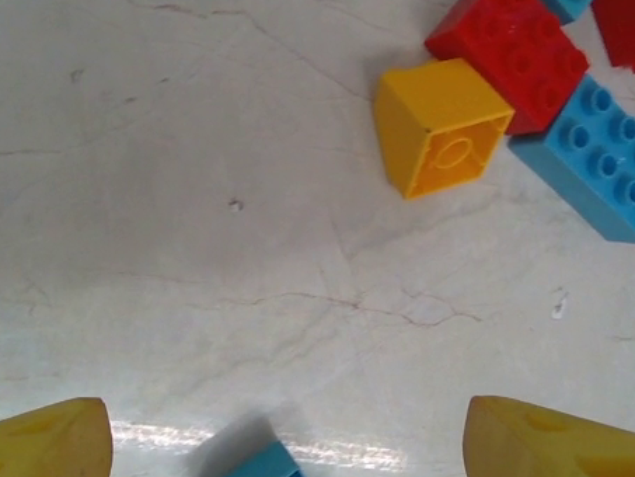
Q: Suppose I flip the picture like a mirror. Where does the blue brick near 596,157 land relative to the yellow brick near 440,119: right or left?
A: Left
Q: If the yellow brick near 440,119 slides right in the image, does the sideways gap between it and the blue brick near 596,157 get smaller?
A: Yes
